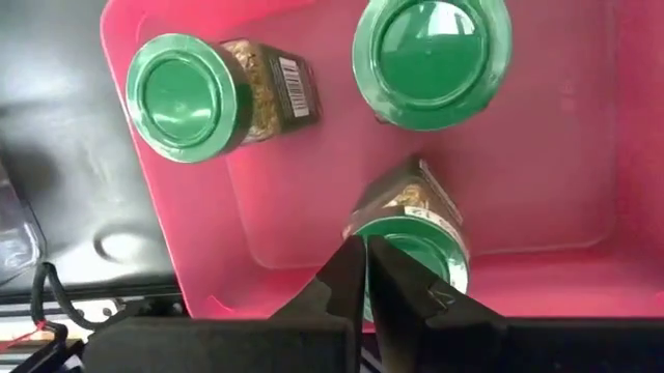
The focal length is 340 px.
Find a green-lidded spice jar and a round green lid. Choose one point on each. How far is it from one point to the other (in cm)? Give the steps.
Green-lidded spice jar: at (222, 94), depth ≈ 11.6 cm
Round green lid: at (416, 236), depth ≈ 11.3 cm
Offset in the image plane ≈ 8.2 cm
Depth offset = 11.6 - 11.3 = 0.3 cm
Total distance = √(offset in the image plane² + depth offset²) = √(8.2² + 0.3²) = 8.2 cm
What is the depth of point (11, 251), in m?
0.316
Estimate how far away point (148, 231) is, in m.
0.283
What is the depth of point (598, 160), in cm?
19.3
